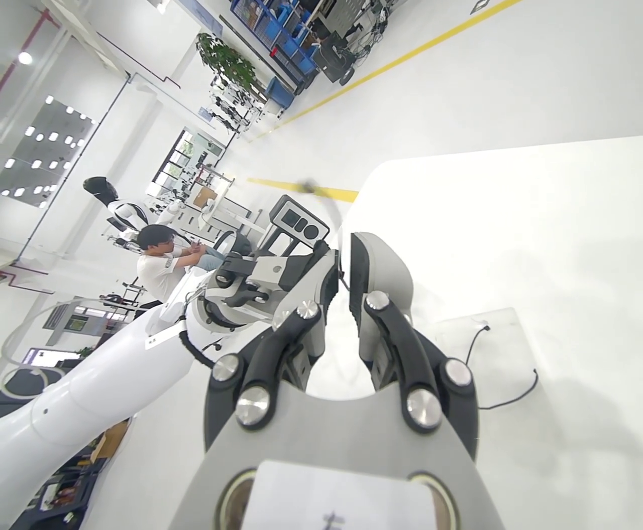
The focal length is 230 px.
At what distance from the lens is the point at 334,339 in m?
0.370

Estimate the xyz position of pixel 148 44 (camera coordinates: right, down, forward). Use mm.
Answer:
(-3812, -4038, 4425)

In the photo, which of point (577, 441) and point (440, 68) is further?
point (440, 68)

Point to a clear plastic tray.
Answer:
(503,326)

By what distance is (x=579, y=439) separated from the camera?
6.41 inches

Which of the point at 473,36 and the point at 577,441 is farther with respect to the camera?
the point at 473,36

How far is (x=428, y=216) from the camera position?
0.352 metres

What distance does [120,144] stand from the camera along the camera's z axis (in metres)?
4.477

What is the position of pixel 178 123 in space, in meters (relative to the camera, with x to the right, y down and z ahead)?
(-3.673, -2.806, 5.058)

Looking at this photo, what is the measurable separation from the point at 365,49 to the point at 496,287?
390.1 centimetres

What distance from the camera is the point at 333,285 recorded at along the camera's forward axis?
108mm

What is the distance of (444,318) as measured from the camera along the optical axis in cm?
26.5

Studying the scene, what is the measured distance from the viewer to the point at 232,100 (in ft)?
16.559

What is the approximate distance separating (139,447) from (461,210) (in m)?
4.094

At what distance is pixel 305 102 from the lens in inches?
165.44

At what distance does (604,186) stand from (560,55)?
159.8 cm

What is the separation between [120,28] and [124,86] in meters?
0.966

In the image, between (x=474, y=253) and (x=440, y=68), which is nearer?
(x=474, y=253)
